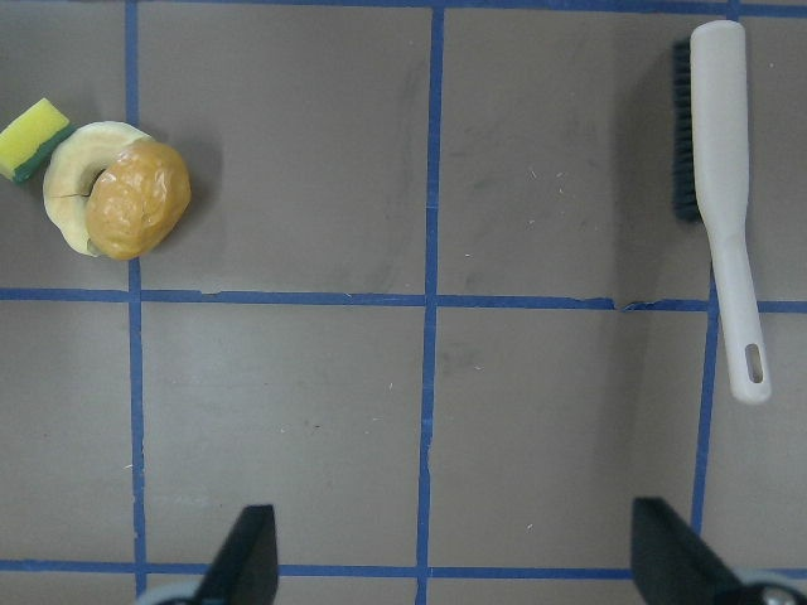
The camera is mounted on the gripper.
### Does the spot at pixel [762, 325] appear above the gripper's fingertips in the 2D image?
Yes.

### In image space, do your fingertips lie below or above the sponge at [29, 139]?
The fingertips appear below the sponge at [29, 139] in the picture.

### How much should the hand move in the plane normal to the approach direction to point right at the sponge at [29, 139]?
Move the gripper 11.5 inches to the left and 5.9 inches up.

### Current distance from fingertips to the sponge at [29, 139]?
I'd put it at 17.1 inches.

